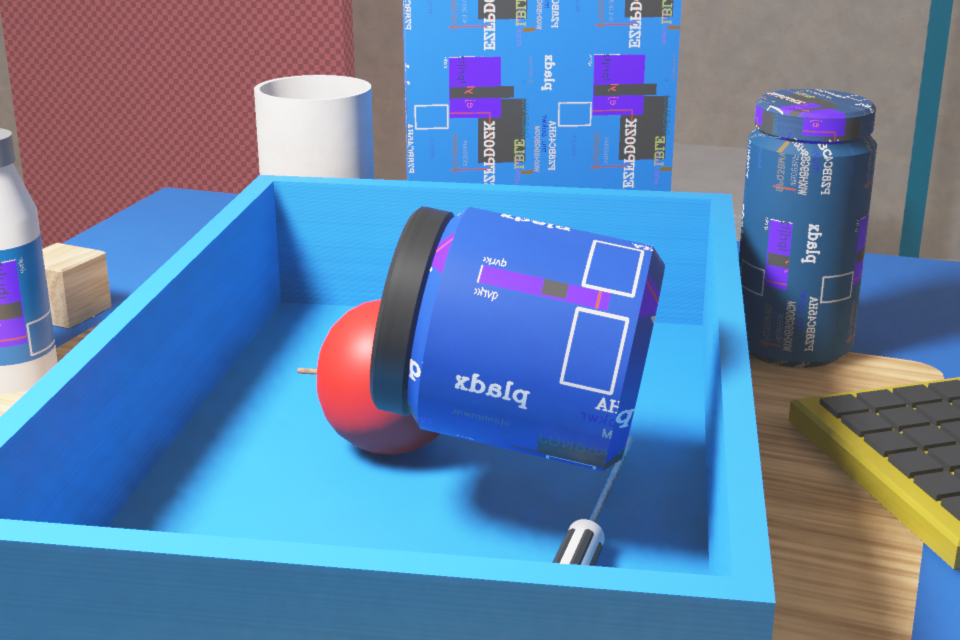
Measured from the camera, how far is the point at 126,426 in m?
0.540

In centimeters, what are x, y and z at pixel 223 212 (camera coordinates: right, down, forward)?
(-13.1, -5.5, 67.2)

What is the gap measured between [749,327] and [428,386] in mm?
258

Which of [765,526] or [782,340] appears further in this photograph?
[782,340]

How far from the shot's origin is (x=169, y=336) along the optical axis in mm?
582

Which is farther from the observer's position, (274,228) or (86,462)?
(274,228)

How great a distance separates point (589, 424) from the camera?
467 mm

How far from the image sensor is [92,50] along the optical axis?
8.744 ft

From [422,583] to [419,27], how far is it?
1.489ft

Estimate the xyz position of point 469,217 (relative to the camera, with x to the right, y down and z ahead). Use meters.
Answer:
(-0.004, -0.038, 0.487)

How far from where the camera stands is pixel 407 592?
0.370 metres

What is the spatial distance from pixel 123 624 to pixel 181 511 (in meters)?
0.150

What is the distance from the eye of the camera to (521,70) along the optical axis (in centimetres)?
76.6

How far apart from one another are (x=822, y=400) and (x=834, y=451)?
0.032 meters

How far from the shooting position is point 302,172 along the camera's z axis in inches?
30.55

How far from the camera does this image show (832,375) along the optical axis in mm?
667

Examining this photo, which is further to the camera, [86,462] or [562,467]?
[562,467]
